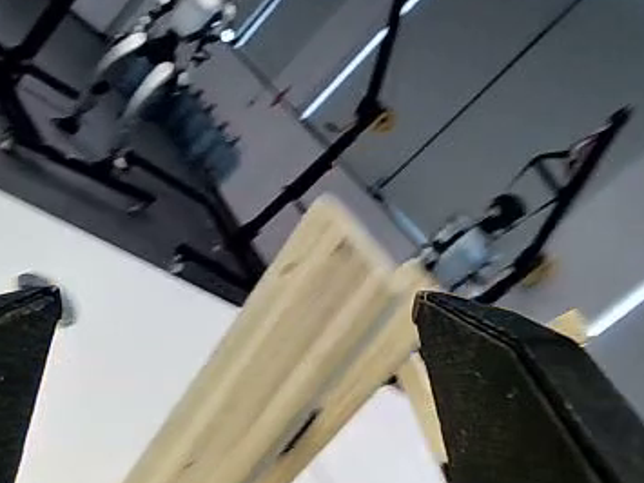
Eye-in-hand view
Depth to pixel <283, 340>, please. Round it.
17 cm.
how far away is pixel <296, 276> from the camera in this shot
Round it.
17 cm.
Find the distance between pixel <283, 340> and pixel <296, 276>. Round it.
2 cm.
